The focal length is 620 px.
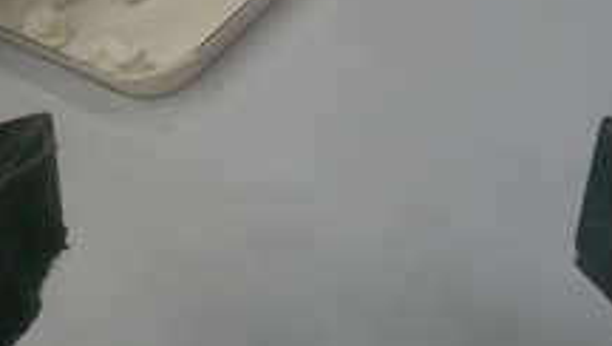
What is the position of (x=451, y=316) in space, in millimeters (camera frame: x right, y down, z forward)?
(42, 41, 190)

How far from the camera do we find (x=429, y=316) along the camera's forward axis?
0.624 ft

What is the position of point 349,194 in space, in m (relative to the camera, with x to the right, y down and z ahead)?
(0.015, 0.007, 0.221)

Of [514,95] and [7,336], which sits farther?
[514,95]

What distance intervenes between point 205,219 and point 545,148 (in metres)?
0.123

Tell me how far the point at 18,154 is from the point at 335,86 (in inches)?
7.55

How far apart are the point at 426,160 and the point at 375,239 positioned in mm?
39

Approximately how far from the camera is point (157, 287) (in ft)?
0.668

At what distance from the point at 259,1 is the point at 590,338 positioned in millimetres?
185

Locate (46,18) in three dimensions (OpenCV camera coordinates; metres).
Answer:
(-0.124, -0.074, 0.280)

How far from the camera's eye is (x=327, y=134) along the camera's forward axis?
0.785ft

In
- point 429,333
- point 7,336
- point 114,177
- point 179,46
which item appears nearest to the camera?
point 7,336

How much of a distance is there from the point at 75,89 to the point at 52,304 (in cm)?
10.8

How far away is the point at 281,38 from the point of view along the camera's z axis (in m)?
0.280

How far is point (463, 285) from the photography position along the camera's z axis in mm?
196

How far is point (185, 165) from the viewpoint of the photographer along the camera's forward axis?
0.775 feet

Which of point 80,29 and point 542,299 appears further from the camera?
point 80,29

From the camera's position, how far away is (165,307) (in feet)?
0.653

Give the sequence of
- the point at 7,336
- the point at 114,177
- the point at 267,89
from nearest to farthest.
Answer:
1. the point at 7,336
2. the point at 114,177
3. the point at 267,89

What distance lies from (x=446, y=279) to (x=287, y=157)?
73 millimetres

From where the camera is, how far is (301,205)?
220 millimetres

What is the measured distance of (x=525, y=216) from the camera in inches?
8.21

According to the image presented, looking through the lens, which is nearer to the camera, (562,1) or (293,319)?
(293,319)
